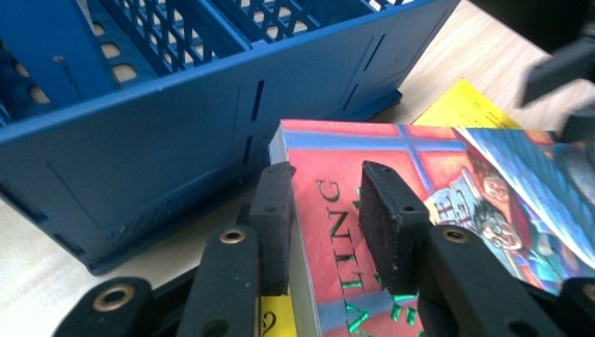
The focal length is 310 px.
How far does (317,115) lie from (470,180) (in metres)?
0.092

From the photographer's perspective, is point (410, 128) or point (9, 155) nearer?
point (9, 155)

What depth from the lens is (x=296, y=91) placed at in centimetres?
14.7

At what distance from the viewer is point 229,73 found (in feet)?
0.339

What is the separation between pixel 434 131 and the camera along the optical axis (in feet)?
0.473

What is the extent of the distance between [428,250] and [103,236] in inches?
4.94

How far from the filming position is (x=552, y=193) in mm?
146

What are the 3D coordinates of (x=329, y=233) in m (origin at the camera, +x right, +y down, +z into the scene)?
(0.009, 0.019, 0.089)

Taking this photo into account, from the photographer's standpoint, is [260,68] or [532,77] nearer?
[260,68]

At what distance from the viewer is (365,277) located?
84mm

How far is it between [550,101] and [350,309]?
40.0 cm

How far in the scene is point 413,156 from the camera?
5.03 inches

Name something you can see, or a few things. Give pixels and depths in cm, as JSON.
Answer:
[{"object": "cover", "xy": [423, 160], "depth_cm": 13.3}, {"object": "rack wall", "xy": [174, 141], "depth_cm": 11.1}]

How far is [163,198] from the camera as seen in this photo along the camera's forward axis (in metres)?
0.136

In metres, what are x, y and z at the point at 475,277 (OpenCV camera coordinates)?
(0.032, 0.020, 0.055)

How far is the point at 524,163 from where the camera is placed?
0.151m

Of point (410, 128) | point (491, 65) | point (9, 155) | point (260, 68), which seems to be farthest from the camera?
point (491, 65)

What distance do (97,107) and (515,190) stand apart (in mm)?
167
